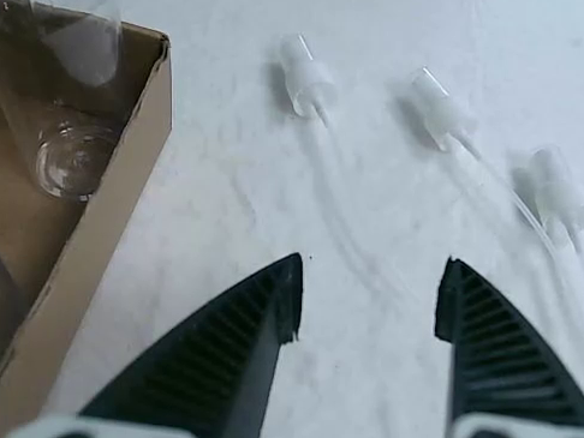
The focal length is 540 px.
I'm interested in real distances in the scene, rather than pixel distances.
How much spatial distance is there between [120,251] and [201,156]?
0.06 m

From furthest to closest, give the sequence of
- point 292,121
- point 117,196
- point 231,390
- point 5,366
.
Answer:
point 292,121
point 117,196
point 5,366
point 231,390

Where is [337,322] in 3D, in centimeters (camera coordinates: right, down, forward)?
(1.8, 4.0, 21.2)

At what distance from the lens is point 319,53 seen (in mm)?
292

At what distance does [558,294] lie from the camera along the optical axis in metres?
0.23

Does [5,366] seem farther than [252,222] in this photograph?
No

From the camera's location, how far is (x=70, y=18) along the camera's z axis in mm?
154

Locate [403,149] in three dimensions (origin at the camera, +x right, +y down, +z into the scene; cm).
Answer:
(5.5, -3.5, 26.4)

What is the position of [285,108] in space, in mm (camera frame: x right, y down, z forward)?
(-3, -55, 268)

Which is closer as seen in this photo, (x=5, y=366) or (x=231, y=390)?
(x=231, y=390)

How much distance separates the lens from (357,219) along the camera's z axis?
0.24 meters

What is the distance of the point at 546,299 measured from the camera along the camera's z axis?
0.23 metres

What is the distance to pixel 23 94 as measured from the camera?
176 millimetres

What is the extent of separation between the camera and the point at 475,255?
0.777 feet

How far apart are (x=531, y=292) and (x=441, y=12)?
18.8 cm

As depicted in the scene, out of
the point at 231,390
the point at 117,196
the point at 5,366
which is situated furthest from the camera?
the point at 117,196

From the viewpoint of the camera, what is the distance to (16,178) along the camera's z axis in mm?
228

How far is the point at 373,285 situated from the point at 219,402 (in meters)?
0.14

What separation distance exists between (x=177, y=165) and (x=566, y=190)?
0.18m

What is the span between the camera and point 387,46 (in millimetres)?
304

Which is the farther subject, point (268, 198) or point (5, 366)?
point (268, 198)

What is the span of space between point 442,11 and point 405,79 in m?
0.07

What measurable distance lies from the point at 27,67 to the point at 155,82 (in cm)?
4.8
